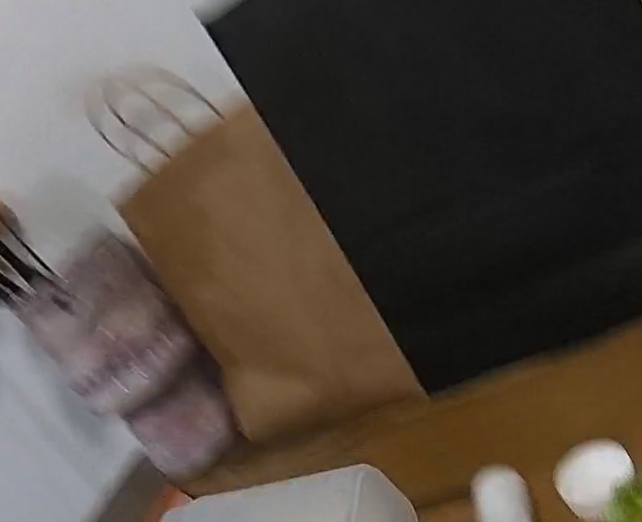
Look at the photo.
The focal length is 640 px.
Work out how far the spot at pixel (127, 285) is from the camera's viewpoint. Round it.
Close to 59 cm.
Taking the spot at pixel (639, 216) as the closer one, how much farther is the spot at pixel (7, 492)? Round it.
Around 63 cm deeper.
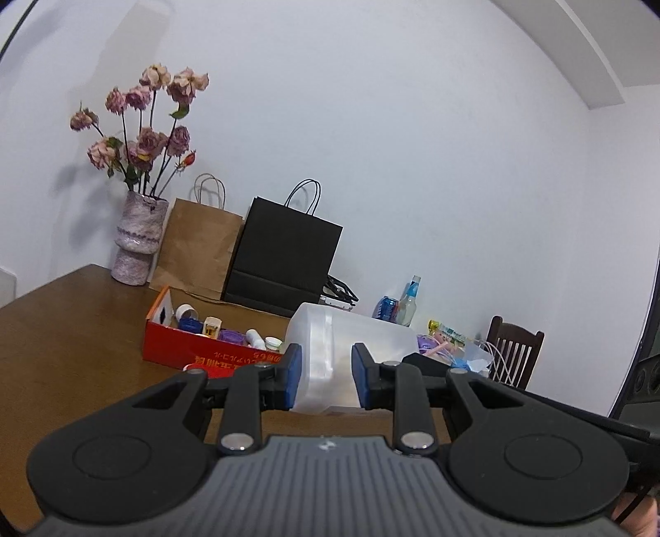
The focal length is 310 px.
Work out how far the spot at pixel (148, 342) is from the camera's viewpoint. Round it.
Close to 42 cm.
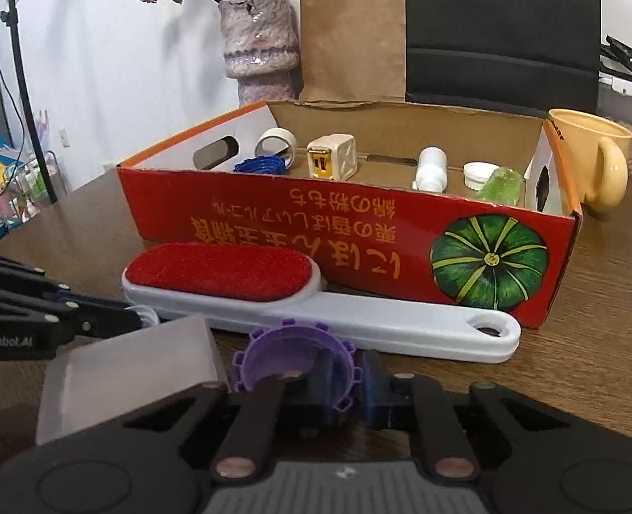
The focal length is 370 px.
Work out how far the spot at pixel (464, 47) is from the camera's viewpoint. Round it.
Close to 39 cm.
